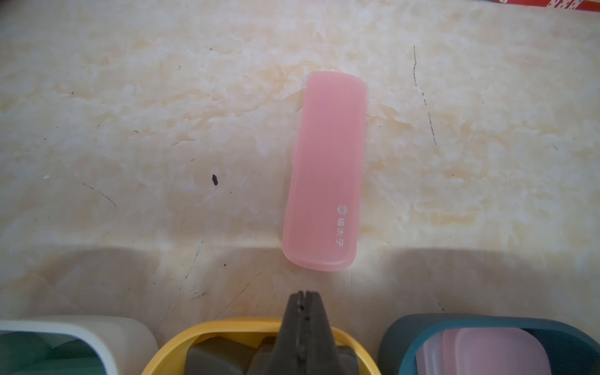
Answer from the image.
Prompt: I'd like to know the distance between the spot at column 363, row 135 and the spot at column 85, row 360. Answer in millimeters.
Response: 299 millimeters

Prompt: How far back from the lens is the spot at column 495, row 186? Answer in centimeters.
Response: 24.4 centimeters

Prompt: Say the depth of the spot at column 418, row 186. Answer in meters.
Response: 0.241 meters

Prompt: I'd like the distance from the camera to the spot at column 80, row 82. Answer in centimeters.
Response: 26.0 centimeters

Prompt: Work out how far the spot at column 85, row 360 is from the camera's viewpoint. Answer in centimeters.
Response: 15.3 centimeters

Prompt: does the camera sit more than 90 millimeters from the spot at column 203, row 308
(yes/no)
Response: yes

